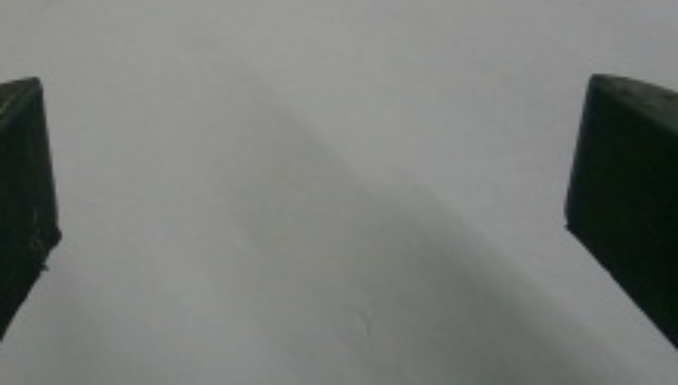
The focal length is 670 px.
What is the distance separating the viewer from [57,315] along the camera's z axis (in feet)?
0.464

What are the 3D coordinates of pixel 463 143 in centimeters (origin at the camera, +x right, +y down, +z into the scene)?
(2.7, -1.1, 15.0)

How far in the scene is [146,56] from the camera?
16.6 cm

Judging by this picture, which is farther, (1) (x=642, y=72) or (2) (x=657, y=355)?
(1) (x=642, y=72)

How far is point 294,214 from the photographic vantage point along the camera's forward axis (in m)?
0.147

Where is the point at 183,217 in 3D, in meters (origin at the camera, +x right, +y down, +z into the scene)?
(-0.035, 0.005, 0.148)

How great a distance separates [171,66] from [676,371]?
4.90 inches

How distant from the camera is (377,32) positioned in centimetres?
16.3

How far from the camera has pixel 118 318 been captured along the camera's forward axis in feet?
0.460

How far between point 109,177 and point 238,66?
0.136 feet

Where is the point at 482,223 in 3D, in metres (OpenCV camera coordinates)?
(0.029, 0.006, 0.142)

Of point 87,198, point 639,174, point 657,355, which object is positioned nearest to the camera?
point 639,174

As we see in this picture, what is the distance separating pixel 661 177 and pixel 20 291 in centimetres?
8.3

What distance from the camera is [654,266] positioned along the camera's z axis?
0.086m

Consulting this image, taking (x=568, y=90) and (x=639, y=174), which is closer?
(x=639, y=174)

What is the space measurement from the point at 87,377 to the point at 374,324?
0.194ft

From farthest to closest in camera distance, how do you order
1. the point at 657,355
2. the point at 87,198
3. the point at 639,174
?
the point at 87,198, the point at 657,355, the point at 639,174

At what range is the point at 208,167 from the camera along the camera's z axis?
153mm

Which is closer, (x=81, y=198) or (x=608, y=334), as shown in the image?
(x=608, y=334)

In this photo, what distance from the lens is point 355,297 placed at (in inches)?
5.46

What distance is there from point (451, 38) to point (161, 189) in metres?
0.077

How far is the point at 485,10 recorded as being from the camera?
0.534 ft
